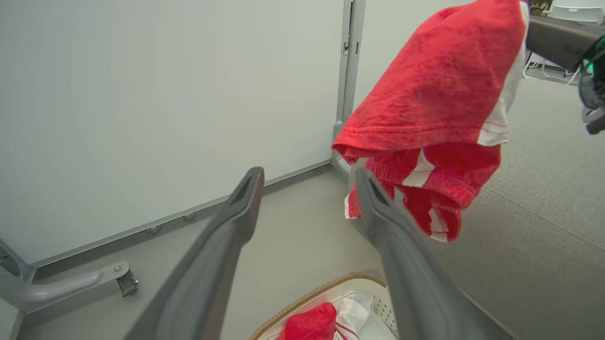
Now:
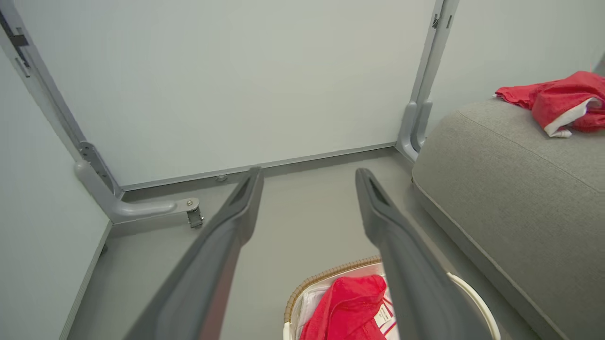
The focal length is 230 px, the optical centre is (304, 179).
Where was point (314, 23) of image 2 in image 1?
[228, 60]
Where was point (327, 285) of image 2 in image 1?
[279, 328]
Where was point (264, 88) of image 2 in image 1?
[186, 129]
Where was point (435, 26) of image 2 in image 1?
[346, 52]
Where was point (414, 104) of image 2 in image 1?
[340, 122]
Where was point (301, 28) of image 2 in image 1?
[215, 66]
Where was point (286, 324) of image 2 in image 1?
out of view
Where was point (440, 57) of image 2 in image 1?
[354, 79]
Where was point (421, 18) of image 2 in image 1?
[331, 47]
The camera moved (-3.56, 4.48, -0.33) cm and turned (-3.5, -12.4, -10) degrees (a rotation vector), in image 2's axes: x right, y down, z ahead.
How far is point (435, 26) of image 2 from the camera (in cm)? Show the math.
In image 1: (346, 52)
Lens distortion: too large to triangulate
Depth ~ 67.6 cm
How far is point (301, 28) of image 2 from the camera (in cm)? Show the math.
In image 1: (215, 66)
Lens distortion: small
Corrected for the turn = (215, 66) rotated by (3.5, 12.4, 10) degrees = (288, 45)
Shift in y = 45 - 28 = 17 px
Pixels from centre = 45 - 179 = -134 px
Depth = (focal length * move down - pixels from centre * move ahead) / shift = (230 * 4.48 - (-134) * (-0.33)) / 17 = (1030.4 - 44.22) / 17 = 986.18 / 17 = 58.0 cm
